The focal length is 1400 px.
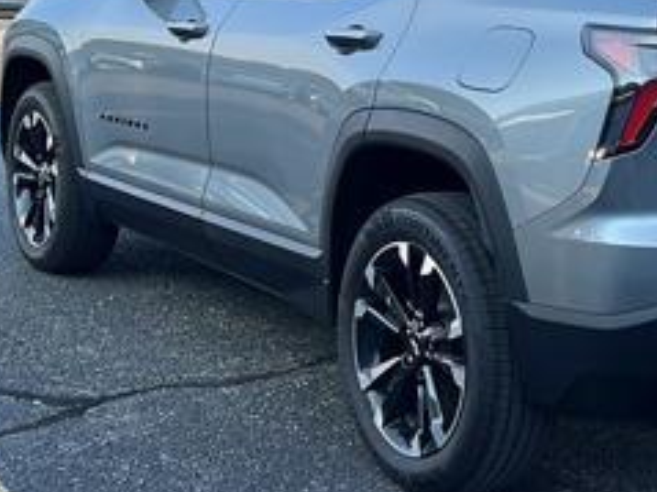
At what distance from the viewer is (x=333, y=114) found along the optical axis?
3.98 m

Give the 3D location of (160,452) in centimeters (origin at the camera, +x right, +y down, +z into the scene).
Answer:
(-47, 59, 420)

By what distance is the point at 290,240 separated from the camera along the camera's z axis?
14.2 ft

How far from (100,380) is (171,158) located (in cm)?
80

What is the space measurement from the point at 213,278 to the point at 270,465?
214 centimetres

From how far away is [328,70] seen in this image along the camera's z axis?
4.01 m

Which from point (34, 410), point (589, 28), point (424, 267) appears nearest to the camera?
point (589, 28)

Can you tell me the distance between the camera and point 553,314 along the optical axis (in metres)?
3.21

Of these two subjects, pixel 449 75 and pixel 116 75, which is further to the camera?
pixel 116 75

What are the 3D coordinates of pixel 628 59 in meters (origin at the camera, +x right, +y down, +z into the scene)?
(0.65, -0.41, 3.01)

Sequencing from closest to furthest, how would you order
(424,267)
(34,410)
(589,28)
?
(589,28) < (424,267) < (34,410)

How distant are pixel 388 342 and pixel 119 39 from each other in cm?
197

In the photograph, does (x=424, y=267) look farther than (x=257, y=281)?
No

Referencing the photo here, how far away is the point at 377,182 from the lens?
4.00 meters

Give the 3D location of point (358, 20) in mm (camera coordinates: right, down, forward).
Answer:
(83, -631, 3933)

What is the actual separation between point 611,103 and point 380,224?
0.96m

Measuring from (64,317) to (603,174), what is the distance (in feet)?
10.00

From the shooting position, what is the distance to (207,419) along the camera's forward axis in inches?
176

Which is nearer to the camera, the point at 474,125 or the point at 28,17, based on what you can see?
the point at 474,125

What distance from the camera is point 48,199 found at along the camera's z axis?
6176 millimetres

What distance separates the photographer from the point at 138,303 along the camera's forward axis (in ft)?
18.9

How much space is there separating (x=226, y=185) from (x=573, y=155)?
180 cm

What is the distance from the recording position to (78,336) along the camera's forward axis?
5.34 m
